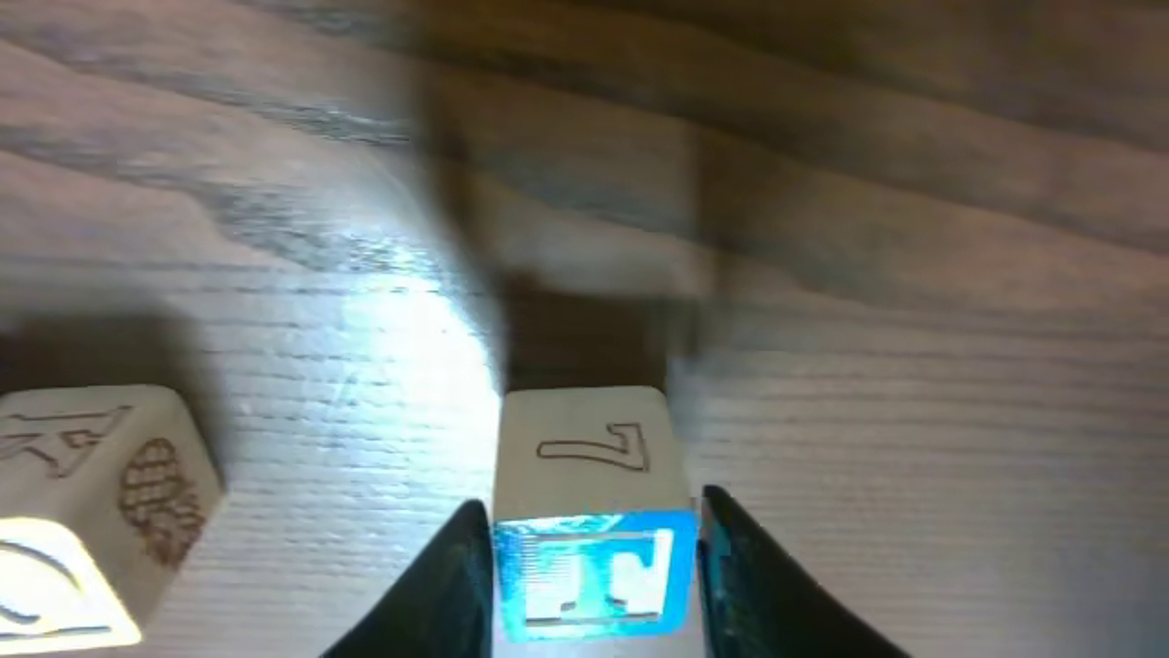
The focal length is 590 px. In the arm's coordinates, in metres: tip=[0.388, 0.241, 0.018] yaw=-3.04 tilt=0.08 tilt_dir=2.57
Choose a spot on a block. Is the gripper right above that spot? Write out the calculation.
Block: at (112, 490)
Going straight down, the gripper lands at: (577, 544)
Offset right in the picture ≈ -0.070 m
Offset up in the picture ≈ 0.012 m
Picture right, in the arm's axes = (cos(yaw), sin(yaw)) = (cos(-3.04), sin(-3.04)) = (-0.995, -0.101)
Picture up, in the arm's axes = (-sin(yaw), cos(yaw)) = (0.101, -0.995)
Move = offset right × picture right + offset up × picture up = -0.070 × (-0.995, -0.101) + 0.012 × (0.101, -0.995) = (0.071, -0.005) m
Target = tip + move = (0.388, 0.241) + (0.071, -0.005) = (0.459, 0.236) m
Length of the move = √(0.071² + (-0.005)²) = 0.071 m
Lined up (within 0.02 m)? 0.071 ≥ 0.02, so no
